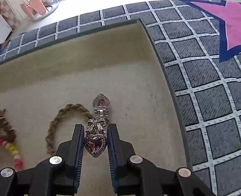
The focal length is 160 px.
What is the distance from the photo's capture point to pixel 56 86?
0.19 metres

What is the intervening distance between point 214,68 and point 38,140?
221mm

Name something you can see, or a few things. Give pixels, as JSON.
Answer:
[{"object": "braided bracelet", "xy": [59, 125]}]

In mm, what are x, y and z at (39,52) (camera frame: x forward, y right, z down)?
(195, -110, -62)

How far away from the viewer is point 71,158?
76 mm

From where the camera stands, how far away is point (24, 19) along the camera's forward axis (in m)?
1.46

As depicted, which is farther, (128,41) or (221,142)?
(128,41)

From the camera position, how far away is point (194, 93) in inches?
6.31

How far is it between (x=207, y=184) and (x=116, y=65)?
0.16 m

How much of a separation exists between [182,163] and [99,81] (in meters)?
0.13

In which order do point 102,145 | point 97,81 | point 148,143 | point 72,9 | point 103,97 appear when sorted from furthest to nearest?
point 72,9 > point 97,81 > point 103,97 > point 148,143 > point 102,145

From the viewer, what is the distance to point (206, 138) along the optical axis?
13.6 cm

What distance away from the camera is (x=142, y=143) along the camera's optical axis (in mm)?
144

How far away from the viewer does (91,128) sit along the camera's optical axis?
0.13m

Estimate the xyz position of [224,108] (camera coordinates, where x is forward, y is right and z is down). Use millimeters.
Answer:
(144, 112, 13)

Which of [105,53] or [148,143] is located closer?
[148,143]

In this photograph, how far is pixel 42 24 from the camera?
1.32 metres

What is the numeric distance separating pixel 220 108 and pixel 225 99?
1.2 cm
